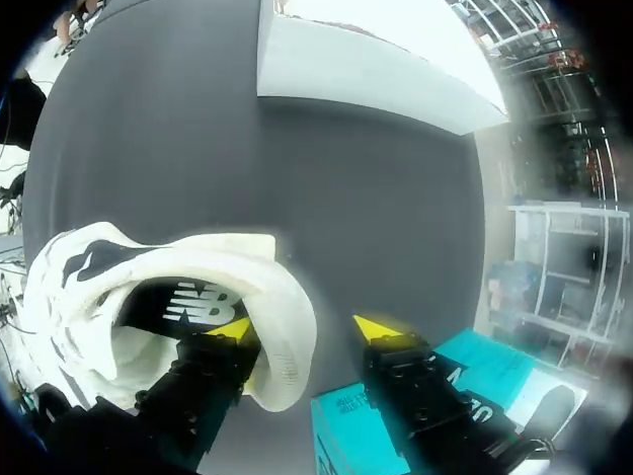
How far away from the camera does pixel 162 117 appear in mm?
132

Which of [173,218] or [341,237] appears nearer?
[173,218]

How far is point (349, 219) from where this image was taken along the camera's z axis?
194 mm

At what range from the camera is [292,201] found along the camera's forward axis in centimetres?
17.6

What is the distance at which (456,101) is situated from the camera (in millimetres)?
154

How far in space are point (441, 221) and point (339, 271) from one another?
0.15 meters

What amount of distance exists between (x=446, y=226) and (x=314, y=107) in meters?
0.21

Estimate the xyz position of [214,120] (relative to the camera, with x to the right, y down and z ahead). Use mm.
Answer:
(-87, -102, 149)

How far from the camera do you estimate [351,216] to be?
195mm

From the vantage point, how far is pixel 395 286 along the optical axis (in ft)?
0.71

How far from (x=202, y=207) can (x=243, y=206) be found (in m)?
0.04

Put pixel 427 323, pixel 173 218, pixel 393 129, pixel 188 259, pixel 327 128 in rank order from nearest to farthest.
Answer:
pixel 188 259, pixel 173 218, pixel 327 128, pixel 393 129, pixel 427 323

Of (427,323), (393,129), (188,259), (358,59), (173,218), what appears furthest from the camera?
(427,323)

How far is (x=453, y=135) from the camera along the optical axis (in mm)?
242

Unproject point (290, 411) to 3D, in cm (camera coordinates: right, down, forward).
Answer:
(-2.9, 20.6, 19.0)

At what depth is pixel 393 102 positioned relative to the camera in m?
0.18

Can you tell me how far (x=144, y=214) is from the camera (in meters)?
0.14

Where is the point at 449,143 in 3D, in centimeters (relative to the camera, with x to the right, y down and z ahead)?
(18.9, -13.2, 23.9)

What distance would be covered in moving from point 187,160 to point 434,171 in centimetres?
26.8

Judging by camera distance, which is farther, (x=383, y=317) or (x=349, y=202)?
(x=383, y=317)

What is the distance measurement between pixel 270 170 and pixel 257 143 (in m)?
0.03

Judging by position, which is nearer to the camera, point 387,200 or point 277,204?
point 277,204

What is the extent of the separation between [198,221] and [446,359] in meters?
0.33
